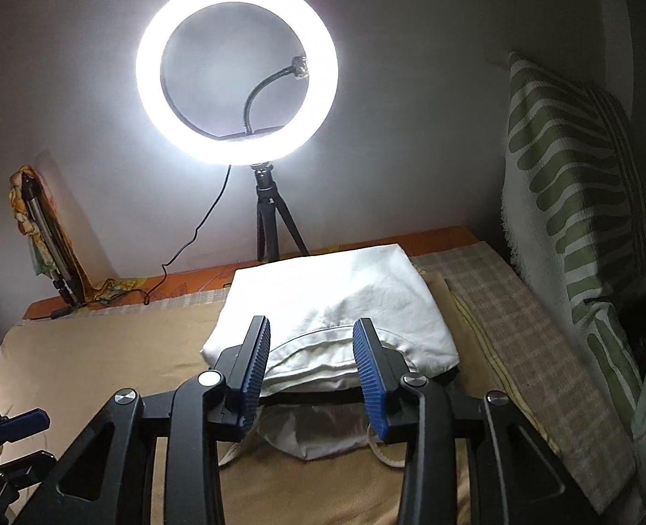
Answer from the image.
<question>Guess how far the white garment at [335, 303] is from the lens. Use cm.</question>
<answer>31.0 cm</answer>
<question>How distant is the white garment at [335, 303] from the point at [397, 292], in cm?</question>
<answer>7.2 cm</answer>
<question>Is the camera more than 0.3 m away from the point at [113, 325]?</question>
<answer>yes</answer>
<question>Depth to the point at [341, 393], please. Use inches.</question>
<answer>10.6 in</answer>
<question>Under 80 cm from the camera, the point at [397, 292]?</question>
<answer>yes</answer>
